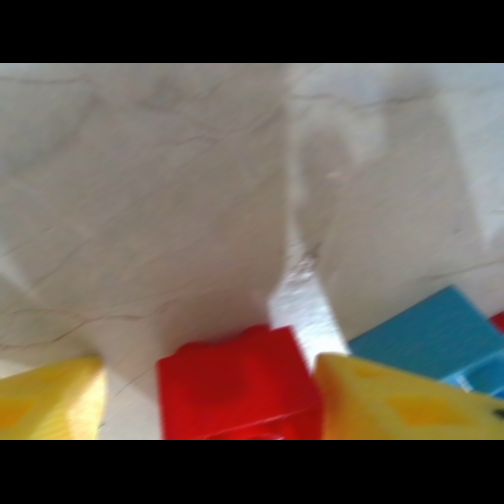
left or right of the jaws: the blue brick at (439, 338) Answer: right
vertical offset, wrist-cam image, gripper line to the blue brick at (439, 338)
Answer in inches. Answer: up: 0.4 inches
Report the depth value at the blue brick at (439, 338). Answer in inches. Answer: 3.5 inches
